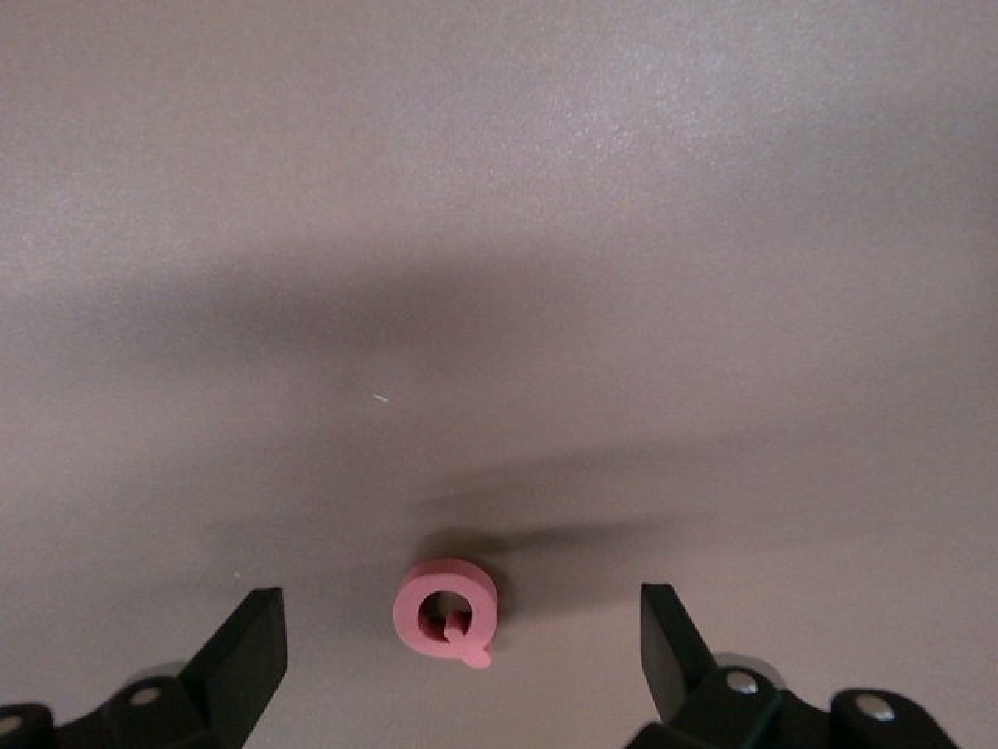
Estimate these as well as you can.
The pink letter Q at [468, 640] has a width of 1.2 inches.
